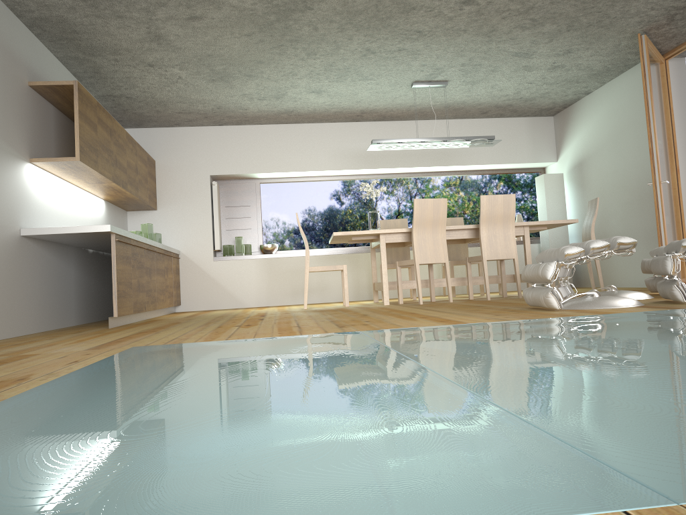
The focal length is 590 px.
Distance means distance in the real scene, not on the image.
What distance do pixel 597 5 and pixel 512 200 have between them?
1.84m

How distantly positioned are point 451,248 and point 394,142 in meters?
1.80

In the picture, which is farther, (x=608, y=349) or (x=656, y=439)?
(x=608, y=349)

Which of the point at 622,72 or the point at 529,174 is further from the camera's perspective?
the point at 529,174

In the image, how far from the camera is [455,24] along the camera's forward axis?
205 inches

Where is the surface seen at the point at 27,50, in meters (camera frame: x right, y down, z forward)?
(-2.54, -1.52, 4.78)

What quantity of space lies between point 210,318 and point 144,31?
2550mm

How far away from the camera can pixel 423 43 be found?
559 cm

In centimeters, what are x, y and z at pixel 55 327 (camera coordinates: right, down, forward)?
(-246, 75, 507)

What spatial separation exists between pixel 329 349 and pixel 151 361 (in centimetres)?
67

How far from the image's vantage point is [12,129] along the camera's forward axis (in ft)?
14.5

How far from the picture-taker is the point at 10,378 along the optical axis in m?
1.95

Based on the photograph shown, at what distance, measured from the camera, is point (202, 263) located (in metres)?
7.82

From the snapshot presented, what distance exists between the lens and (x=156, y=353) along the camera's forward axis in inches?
97.4

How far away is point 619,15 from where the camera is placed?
5.24 m

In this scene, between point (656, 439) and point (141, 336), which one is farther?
point (141, 336)

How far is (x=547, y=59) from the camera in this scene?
6.21m

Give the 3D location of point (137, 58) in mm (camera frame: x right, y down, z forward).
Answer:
(-1915, -1692, 5537)

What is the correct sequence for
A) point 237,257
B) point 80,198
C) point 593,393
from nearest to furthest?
point 593,393
point 80,198
point 237,257

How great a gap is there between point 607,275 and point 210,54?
17.4 feet

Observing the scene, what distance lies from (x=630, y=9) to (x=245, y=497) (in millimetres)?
5617

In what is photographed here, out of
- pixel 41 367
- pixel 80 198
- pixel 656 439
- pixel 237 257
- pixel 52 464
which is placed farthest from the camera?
pixel 237 257

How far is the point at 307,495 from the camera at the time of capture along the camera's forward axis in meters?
0.70
